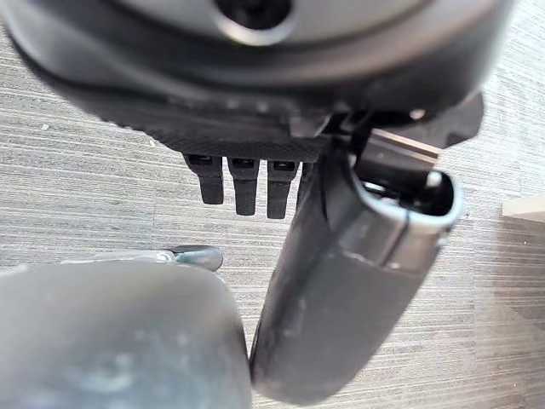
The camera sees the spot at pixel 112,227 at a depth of 578 mm.
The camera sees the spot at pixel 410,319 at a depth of 741 mm.
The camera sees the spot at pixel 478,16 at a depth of 43 mm.
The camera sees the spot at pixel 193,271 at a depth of 126 mm.
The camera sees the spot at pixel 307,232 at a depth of 65 mm.
